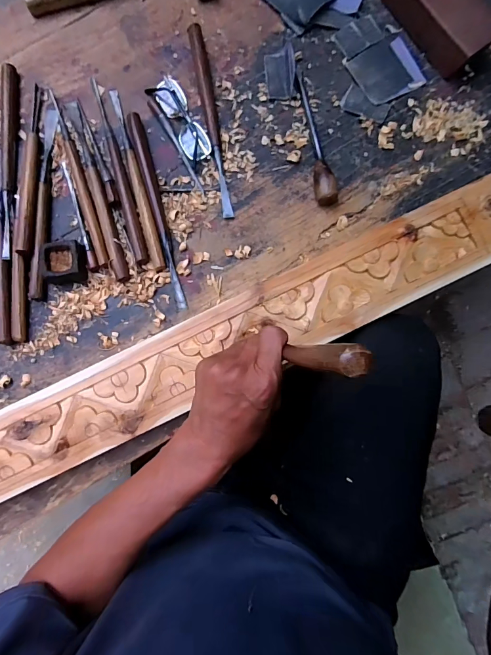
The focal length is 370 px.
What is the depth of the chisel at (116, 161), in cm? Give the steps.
Edges: (95, 79), (143, 265)
True size ≈ 24.4 cm
Apparent size = sqrt((143 - 95)^2 + (265 - 79)^2) = 192 px
Depth = focal length * true size / apparent size = 370 * 24.4 / 192 = 47.0 cm
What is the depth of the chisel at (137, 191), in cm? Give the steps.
Edges: (114, 90), (160, 270)
True size ≈ 23.5 cm
Apparent size = sqrt((160 - 114)^2 + (270 - 90)^2) = 186 px
Depth = focal length * true size / apparent size = 370 * 23.5 / 186 = 46.7 cm
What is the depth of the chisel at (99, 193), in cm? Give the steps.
Edges: (77, 112), (129, 276)
True size ≈ 21.8 cm
Apparent size = sqrt((129 - 77)^2 + (276 - 112)^2) = 172 px
Depth = focal length * true size / apparent size = 370 * 21.8 / 172 = 46.9 cm
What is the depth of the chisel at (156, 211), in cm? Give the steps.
Edges: (132, 112), (185, 309)
True size ≈ 26.0 cm
Apparent size = sqrt((185 - 132)^2 + (309 - 112)^2) = 204 px
Depth = focal length * true size / apparent size = 370 * 26.0 / 204 = 47.2 cm
